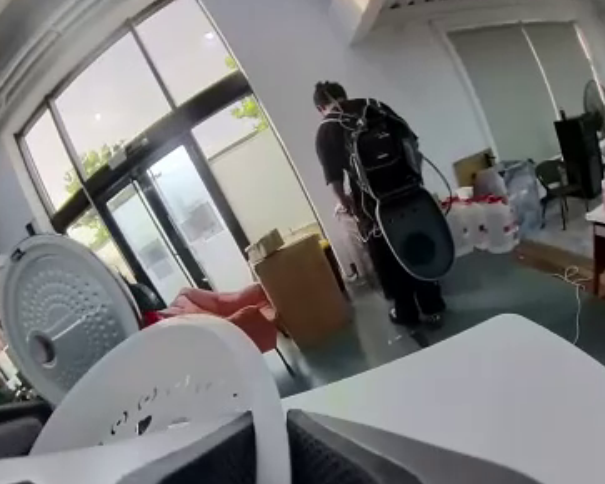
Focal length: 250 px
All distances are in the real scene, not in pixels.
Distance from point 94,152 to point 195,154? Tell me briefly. Roughly 1.55 meters.
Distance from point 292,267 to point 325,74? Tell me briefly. Roughly 2.19 meters.
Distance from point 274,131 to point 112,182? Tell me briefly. Roughly 2.22 meters.
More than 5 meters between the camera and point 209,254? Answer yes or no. no
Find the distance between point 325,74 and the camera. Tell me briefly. Approximately 2.62 meters.
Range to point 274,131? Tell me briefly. Approximately 2.81 meters.
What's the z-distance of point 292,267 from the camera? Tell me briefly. Roughly 1.87 meters.
